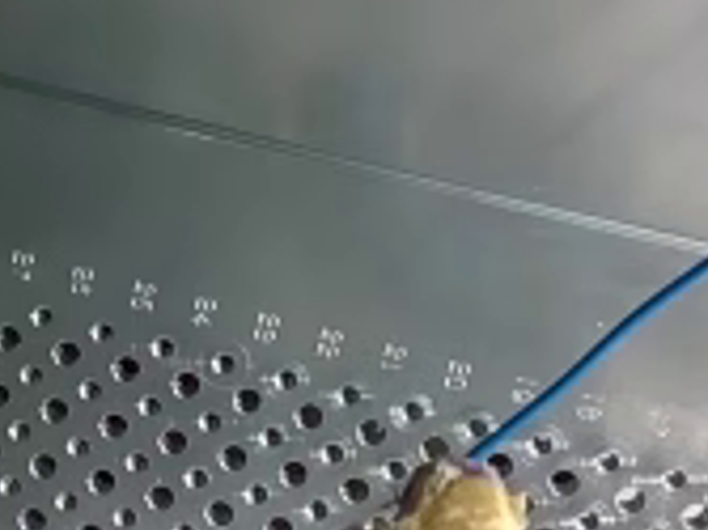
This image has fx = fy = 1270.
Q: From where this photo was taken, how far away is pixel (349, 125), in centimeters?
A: 38.3
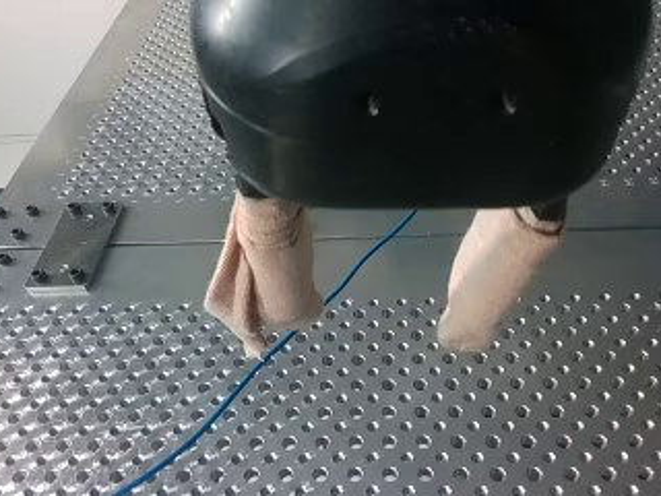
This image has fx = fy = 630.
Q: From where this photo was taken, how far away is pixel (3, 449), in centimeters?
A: 39.6
